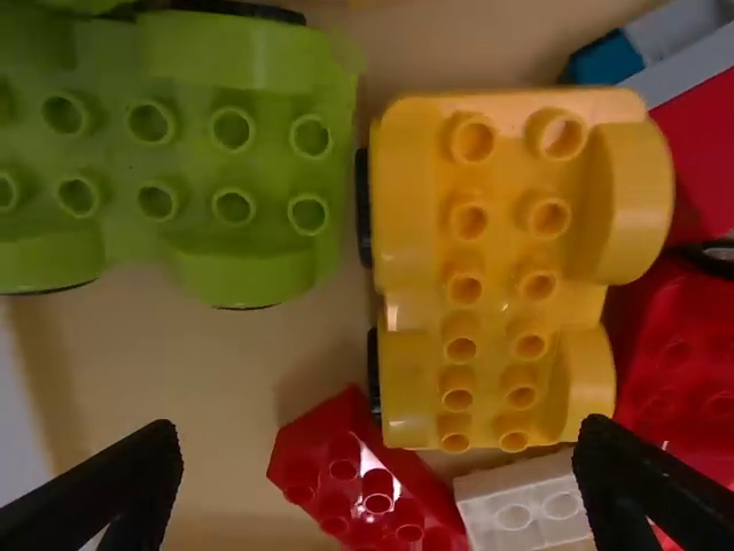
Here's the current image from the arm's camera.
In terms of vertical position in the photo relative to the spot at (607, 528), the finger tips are further up.
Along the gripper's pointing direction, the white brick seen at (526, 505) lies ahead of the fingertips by 3 centimetres.
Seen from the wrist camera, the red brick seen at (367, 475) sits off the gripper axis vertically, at 4 centimetres down.
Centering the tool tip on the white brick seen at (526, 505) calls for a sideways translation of 5 centimetres right.
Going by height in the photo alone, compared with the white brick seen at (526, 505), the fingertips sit higher.
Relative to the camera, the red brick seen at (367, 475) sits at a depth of 13 centimetres.
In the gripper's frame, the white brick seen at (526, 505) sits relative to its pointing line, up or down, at 6 centimetres down.
